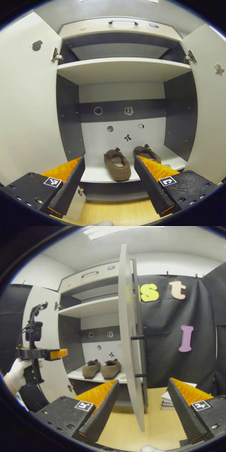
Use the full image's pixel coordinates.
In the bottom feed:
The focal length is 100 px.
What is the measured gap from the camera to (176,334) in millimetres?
818

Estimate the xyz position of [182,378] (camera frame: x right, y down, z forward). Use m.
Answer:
(0.696, 0.482, 0.787)

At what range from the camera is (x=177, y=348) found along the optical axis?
81.7 centimetres

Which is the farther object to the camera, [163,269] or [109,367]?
[163,269]

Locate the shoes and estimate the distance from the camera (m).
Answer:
(109, 371), 0.496 m

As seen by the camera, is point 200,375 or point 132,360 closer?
point 132,360

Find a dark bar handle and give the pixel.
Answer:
(145, 356)

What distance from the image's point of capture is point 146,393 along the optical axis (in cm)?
42.3

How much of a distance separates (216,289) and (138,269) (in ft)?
3.162

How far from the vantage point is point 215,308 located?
22.02 inches

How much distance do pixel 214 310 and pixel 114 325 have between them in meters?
1.042

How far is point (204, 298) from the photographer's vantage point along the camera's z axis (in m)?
0.657

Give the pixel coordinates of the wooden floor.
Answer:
[157, 420]

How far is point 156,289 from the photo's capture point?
0.887 metres

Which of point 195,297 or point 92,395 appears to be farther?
point 195,297

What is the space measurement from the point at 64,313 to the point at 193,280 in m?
1.369

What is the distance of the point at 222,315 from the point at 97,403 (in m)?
1.139

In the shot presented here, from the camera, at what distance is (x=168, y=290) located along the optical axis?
0.831m

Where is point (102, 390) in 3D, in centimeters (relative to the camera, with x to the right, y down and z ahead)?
(-1.9, 7.3, 11.5)

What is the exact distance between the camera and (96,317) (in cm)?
80.0
